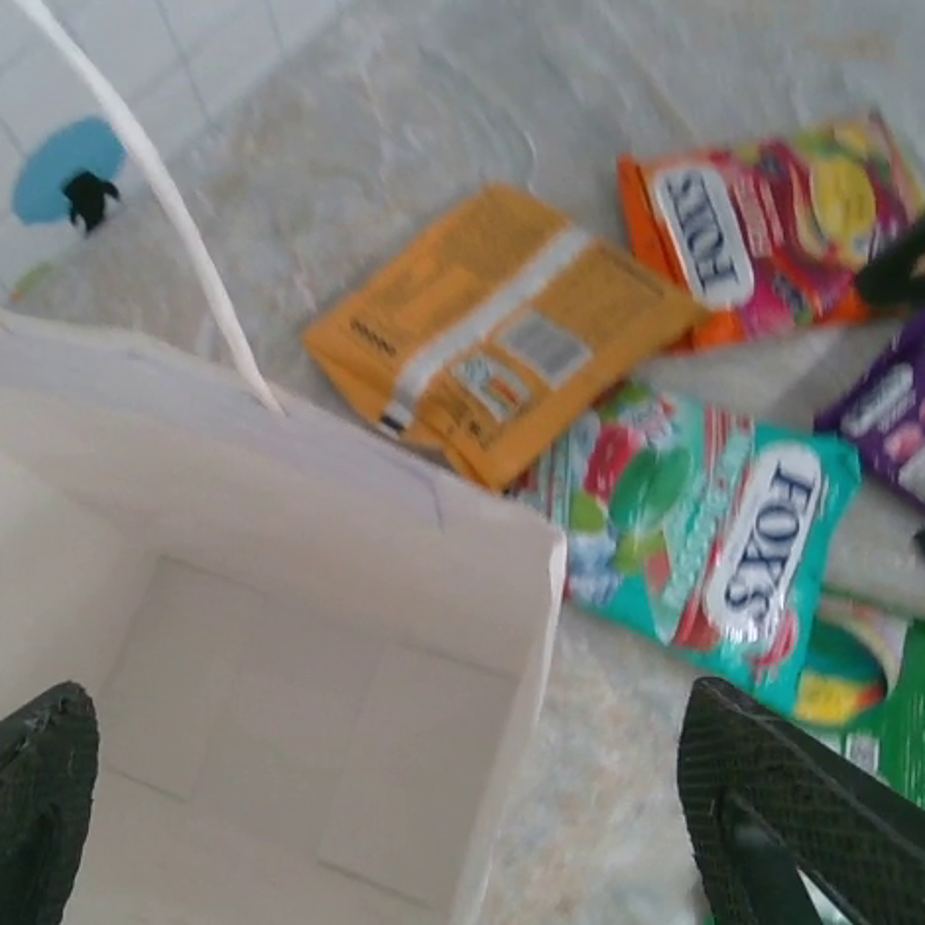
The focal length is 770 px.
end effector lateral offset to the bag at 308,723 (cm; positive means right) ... -3.8
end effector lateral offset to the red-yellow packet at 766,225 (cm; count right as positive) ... +21.3
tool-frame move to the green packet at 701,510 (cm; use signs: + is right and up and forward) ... +15.2, -11.8, +24.4
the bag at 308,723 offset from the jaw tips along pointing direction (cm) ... 21.7
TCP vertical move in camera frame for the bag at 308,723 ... down
